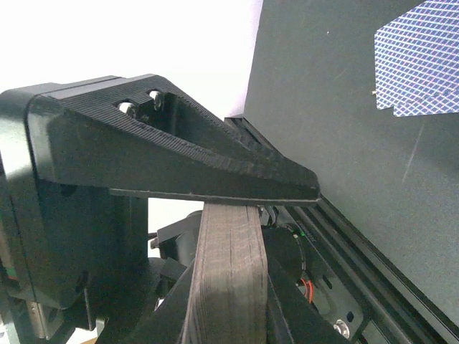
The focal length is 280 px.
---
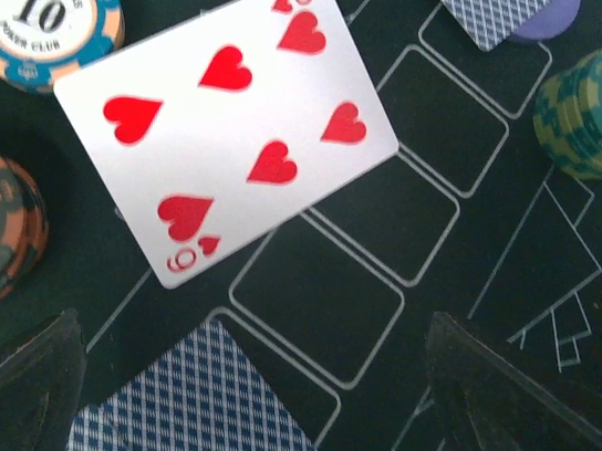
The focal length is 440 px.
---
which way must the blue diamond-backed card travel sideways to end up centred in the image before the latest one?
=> Left
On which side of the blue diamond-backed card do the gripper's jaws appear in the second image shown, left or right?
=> Right
